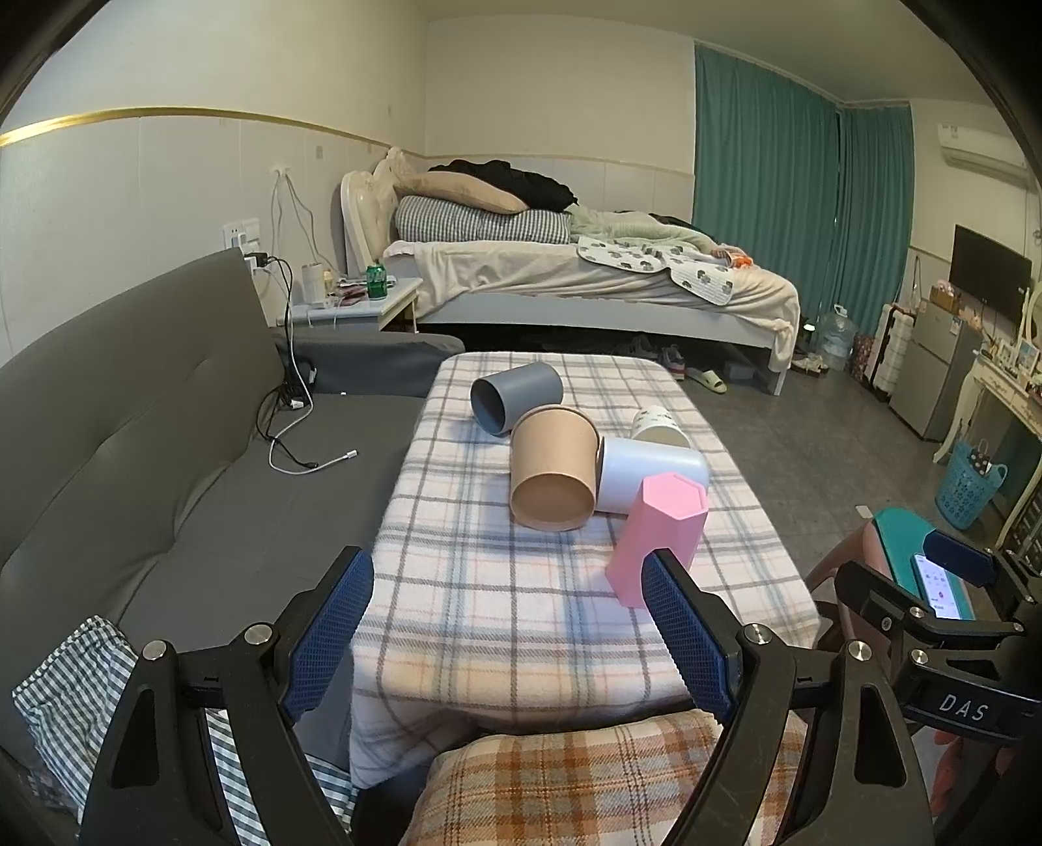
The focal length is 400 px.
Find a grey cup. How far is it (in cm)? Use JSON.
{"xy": [514, 395], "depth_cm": 46.4}
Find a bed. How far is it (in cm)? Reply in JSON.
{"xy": [586, 287], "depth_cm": 157.9}
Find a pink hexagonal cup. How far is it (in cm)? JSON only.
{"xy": [654, 537], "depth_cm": 25.2}
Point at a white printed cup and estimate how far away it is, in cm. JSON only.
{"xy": [660, 425], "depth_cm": 38.5}
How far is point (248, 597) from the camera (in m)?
0.491
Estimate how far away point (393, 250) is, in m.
1.552
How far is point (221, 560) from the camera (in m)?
0.539
